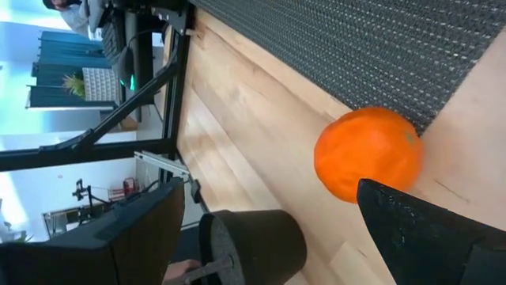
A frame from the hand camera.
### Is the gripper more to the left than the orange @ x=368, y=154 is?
Yes.

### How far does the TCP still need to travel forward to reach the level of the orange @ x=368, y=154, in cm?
About 5.6 centimeters along the axis.

